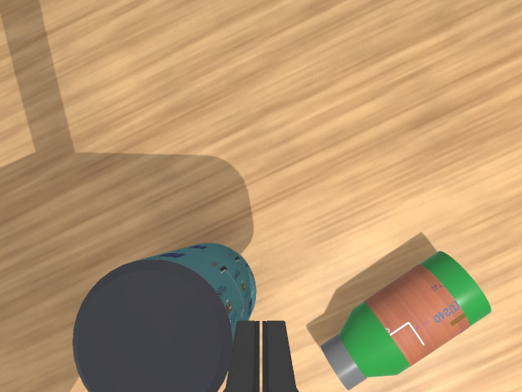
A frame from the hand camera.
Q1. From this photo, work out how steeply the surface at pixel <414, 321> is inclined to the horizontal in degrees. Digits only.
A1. 11

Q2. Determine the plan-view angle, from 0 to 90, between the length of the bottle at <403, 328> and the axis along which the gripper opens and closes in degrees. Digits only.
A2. 34

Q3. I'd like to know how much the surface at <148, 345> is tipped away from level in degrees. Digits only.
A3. 0

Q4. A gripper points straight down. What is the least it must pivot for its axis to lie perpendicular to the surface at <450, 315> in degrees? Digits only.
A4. 11

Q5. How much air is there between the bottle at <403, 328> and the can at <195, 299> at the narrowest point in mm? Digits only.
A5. 47

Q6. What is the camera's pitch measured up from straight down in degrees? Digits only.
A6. 5

